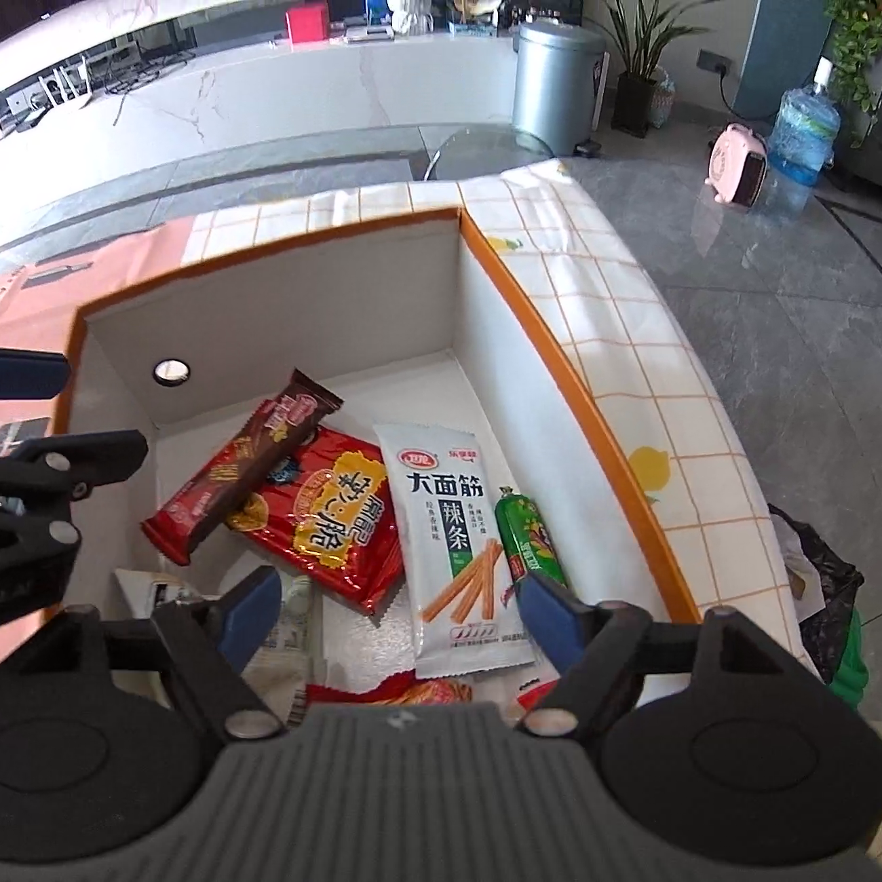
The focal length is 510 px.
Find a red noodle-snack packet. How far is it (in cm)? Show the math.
Position in the image: (326, 513)
Edges: (300, 568), (376, 446)
Size in pixels = √((376 - 300)² + (568 - 446)²) = 144 px
Actual size ≈ 7.6 cm
Depth = focal length × actual size / size in pixels = 510 × 7.6 / 144 = 26.9 cm
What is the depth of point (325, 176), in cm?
122.1
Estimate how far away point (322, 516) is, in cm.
25.2
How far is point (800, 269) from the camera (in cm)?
103.8
